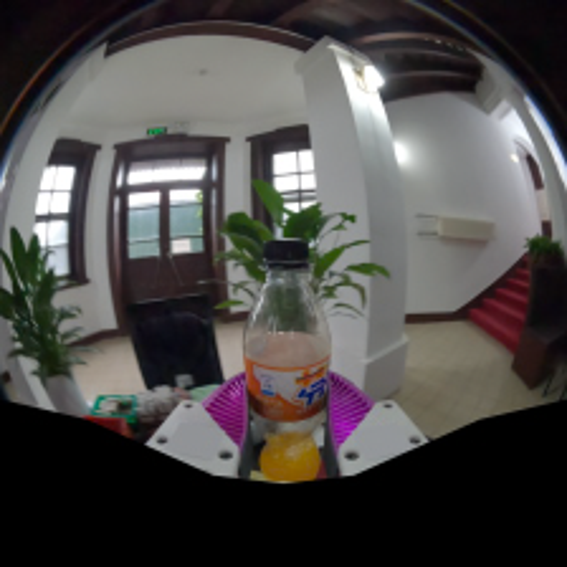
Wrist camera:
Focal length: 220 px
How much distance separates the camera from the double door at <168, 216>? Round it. That's 309 cm.
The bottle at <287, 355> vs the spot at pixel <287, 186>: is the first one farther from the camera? no
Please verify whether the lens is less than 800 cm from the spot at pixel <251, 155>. yes
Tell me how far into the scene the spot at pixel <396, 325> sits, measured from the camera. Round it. 131 cm from the camera.
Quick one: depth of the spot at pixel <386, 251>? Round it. 118 cm.
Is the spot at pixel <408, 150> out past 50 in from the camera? yes
